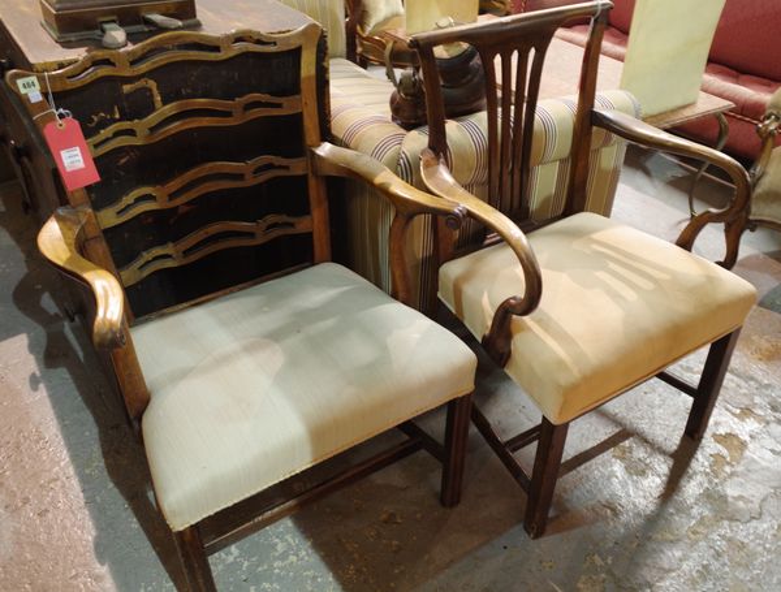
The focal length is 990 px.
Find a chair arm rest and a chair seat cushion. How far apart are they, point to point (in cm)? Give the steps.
Chair arm rest: pixel (509, 234), depth ≈ 167.0 cm
Chair seat cushion: pixel (283, 384), depth ≈ 164.9 cm
Difference across the image ≈ 45.3 cm
Depth difference = 167.0 − 164.9 = 2.1 cm
Distance = √(difference across the image² + depth difference²) = √(45.3² + 2.1²) = 45.3 cm
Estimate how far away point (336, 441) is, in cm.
164.1
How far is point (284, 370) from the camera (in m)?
1.676
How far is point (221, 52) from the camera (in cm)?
176.0
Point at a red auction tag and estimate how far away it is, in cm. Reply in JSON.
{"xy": [70, 152], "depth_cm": 164.6}
